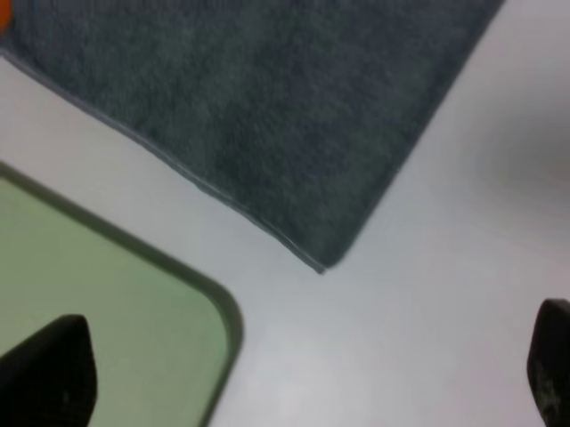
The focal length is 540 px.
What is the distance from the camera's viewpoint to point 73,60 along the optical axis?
0.398 metres

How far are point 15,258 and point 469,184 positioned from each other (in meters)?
0.338

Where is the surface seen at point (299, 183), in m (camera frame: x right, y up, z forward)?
(0.010, 0.017, 0.347)

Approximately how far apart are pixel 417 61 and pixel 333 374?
0.198m

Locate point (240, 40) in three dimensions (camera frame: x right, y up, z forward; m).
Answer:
(-0.029, 0.114, 0.365)

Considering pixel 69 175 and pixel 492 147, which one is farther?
pixel 69 175

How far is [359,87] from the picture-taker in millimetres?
339

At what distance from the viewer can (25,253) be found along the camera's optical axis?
0.421 m

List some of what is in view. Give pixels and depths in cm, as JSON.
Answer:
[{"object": "green tray", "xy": [106, 293], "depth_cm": 39.5}]

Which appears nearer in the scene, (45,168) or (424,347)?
(424,347)

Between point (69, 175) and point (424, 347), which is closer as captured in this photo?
point (424, 347)

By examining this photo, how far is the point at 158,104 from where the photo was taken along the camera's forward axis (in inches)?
14.94

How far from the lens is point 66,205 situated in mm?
410

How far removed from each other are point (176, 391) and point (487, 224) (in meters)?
0.231

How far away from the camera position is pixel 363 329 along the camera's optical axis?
0.334m

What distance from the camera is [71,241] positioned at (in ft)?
1.335

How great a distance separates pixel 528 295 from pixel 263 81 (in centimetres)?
20.8

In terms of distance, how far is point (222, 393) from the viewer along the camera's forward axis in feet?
1.191
